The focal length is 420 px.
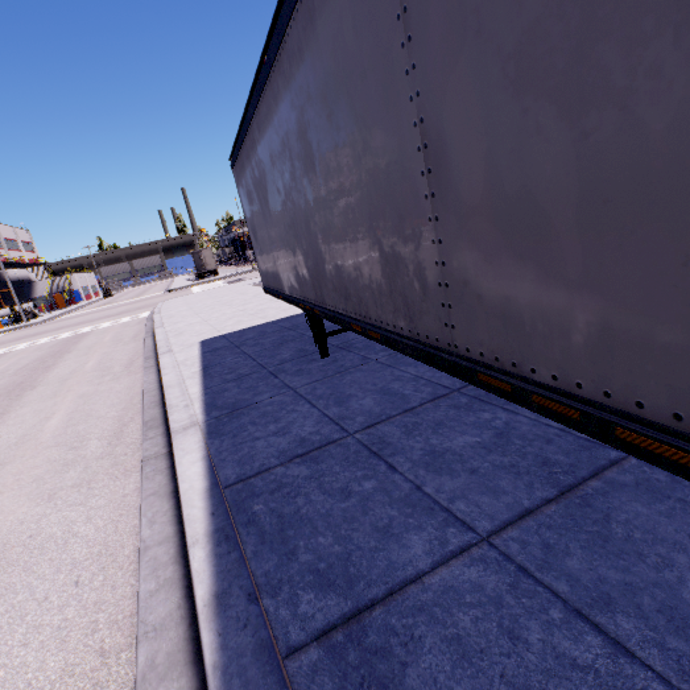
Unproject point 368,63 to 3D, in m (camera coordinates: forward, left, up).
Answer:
(2.45, -0.13, 1.62)

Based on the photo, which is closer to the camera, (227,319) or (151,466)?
(151,466)

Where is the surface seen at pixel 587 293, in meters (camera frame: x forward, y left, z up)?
(1.51, -0.85, 0.18)

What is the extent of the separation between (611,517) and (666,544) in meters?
0.27

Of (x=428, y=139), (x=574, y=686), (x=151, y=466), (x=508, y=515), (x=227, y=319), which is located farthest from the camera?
(x=227, y=319)

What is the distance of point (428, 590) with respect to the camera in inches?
85.7

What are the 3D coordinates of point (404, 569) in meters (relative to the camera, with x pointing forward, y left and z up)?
(2.34, -0.33, -1.24)

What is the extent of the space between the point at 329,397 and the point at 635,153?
4089 mm

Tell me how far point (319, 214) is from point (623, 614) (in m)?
3.63

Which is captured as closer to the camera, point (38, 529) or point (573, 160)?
point (573, 160)

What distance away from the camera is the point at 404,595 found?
2.17 m

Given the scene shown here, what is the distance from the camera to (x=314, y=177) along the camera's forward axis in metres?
3.95

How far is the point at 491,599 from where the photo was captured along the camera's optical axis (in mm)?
2056

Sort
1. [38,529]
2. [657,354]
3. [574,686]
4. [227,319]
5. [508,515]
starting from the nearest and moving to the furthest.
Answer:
[657,354] < [574,686] < [508,515] < [38,529] < [227,319]

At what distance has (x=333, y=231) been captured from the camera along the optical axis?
3.89 meters

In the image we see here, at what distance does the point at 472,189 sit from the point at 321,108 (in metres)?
1.97

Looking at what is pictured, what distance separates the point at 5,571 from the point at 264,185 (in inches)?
210

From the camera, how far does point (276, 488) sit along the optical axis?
3.37m

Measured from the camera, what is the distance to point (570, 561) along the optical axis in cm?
217

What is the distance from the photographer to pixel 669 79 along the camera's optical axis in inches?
43.3

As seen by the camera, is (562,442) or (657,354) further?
(562,442)

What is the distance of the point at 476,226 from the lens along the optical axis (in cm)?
197

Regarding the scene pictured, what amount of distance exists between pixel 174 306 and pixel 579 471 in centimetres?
2164
